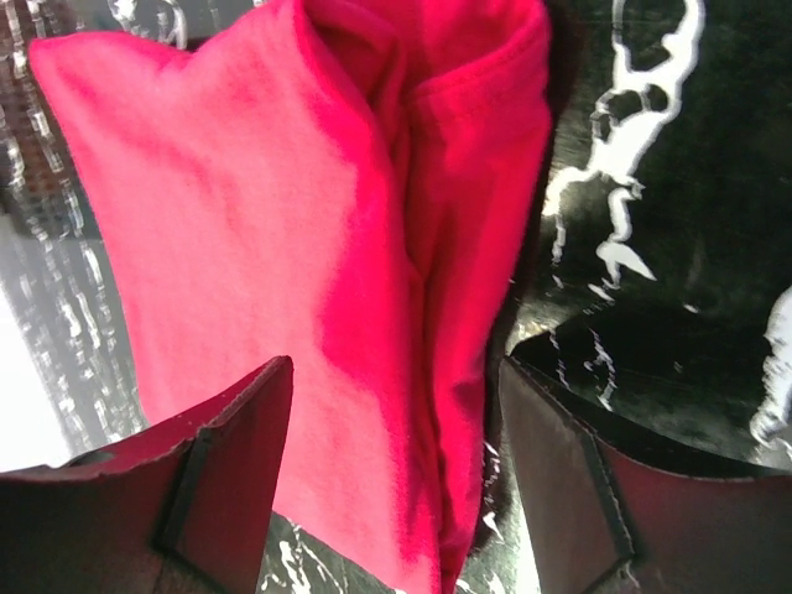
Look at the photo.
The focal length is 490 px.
Is the red t-shirt at (285,248) left or right of the robot hand?
Left
How far past the fingertips, in the pointing direction, is the red t-shirt at (285,248)?
Around 30 millimetres
